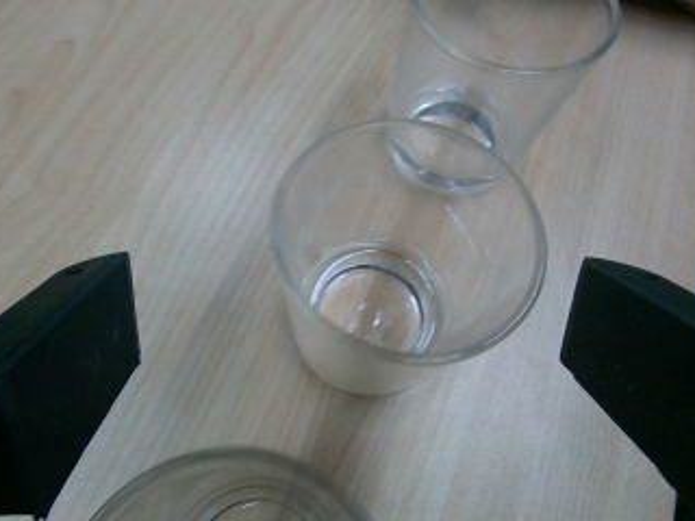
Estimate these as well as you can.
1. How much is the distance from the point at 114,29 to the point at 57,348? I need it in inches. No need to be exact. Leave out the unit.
10
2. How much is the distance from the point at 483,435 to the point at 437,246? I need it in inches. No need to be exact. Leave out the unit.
3
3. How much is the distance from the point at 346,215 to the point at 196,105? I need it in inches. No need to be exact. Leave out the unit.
5
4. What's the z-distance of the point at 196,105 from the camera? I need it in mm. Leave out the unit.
244
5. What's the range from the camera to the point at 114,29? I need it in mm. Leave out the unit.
263
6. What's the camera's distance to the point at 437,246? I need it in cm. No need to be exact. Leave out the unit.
19
